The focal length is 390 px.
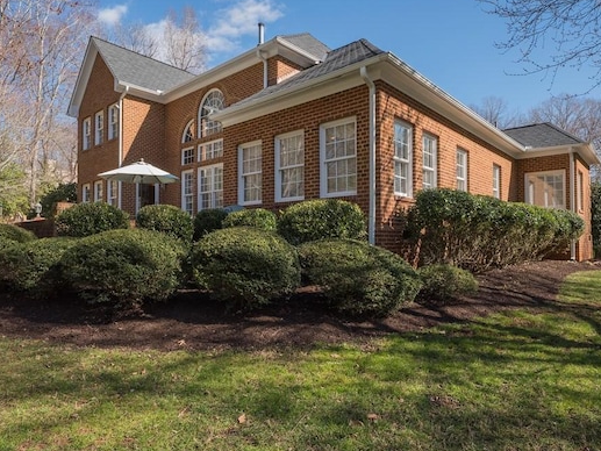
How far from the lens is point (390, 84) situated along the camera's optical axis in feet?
25.4

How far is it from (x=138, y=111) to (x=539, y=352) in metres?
15.6

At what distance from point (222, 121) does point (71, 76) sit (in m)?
20.9

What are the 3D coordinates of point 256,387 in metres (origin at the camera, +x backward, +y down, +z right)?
(-3.18, 1.34, -0.37)

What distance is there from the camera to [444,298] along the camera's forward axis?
5.98 meters

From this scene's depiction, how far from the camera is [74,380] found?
10.9ft

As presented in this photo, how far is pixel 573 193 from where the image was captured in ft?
44.8

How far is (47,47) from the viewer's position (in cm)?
2302

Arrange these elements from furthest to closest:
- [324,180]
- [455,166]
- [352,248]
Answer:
[455,166], [324,180], [352,248]

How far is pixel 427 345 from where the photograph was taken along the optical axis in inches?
167

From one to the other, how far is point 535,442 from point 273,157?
7708mm

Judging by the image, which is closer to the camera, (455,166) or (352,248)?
(352,248)

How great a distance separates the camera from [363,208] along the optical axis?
749 centimetres

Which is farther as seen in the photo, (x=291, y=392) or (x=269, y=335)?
(x=269, y=335)

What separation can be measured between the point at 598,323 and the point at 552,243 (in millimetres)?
7617

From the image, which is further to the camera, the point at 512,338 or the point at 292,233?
the point at 292,233

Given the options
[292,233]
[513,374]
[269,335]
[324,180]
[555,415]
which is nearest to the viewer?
[555,415]

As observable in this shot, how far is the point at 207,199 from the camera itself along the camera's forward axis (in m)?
14.1

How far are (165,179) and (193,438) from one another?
10.1m

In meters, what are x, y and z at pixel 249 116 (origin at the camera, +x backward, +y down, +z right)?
(-9.90, -2.77, -1.31)

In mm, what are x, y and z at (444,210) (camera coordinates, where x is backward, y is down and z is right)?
(-7161, -263, 2624)

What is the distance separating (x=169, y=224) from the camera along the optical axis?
7053 millimetres

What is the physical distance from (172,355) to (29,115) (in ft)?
61.1
